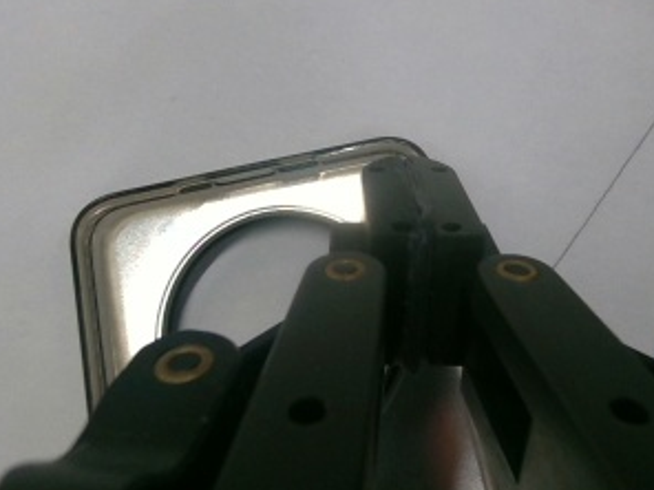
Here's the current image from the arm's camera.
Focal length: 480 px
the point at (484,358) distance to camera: 7 cm
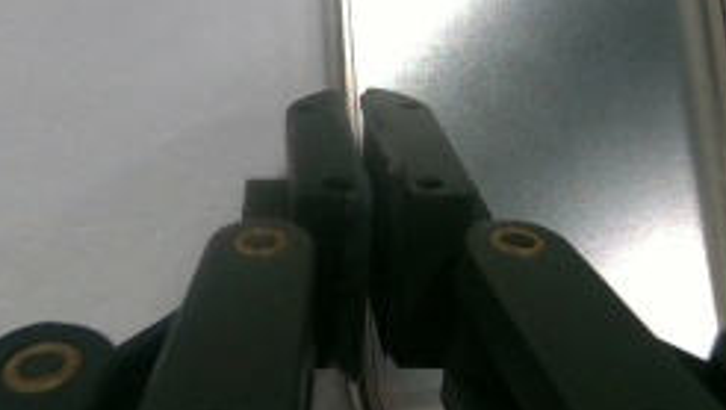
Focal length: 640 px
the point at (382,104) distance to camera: 10 cm
